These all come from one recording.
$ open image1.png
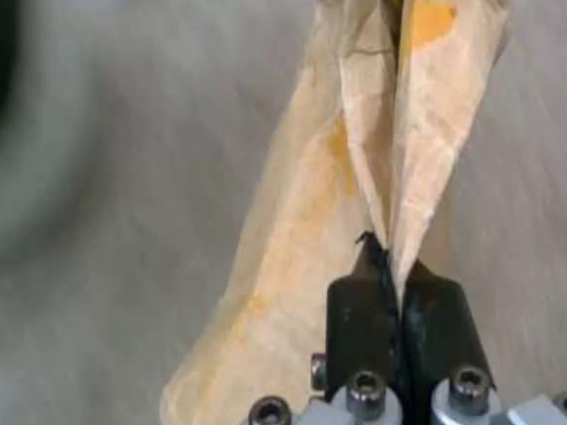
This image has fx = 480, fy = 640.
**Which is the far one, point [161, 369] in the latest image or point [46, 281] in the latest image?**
The farther one is point [46, 281] in the latest image.

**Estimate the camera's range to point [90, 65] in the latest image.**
The depth is 54.9 cm.

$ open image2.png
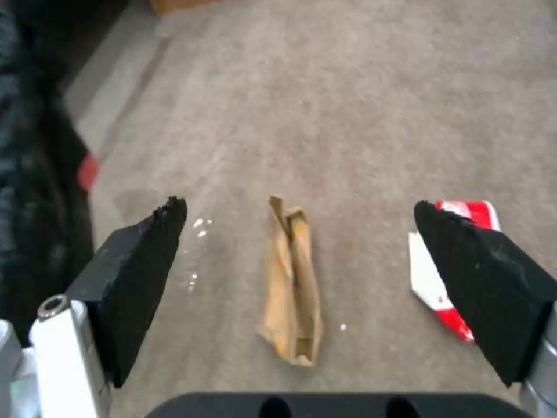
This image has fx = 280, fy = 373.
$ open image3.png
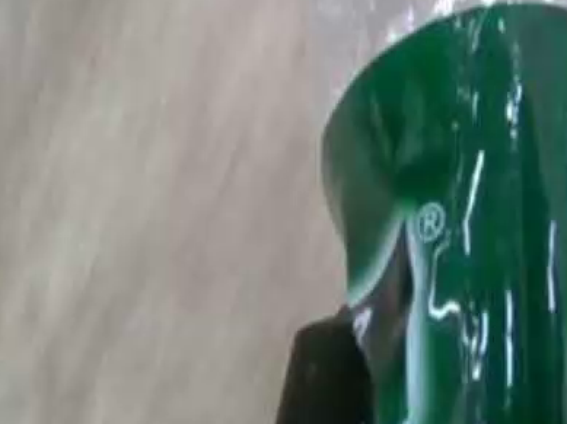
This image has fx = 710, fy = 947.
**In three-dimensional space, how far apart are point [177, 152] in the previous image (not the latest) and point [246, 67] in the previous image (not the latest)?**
That's roughly 24.3 cm.

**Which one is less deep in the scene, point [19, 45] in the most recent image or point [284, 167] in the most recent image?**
Point [284, 167] in the most recent image, it seems.

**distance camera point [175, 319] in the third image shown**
Around 20.3 cm.

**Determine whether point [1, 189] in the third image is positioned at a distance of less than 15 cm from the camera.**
No.

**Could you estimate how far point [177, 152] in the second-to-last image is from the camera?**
Its depth is about 63.3 cm.

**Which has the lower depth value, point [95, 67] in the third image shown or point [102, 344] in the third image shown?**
Point [102, 344] in the third image shown is closer.

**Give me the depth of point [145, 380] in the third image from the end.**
It's roughly 36.6 cm from the lens.

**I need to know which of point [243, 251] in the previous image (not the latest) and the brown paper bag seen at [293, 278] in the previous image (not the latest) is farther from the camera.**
Point [243, 251] in the previous image (not the latest) is more distant.

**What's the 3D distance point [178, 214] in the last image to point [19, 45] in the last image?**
I get 7.9 cm.

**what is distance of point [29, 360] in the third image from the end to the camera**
The camera is 39.3 cm from point [29, 360] in the third image from the end.

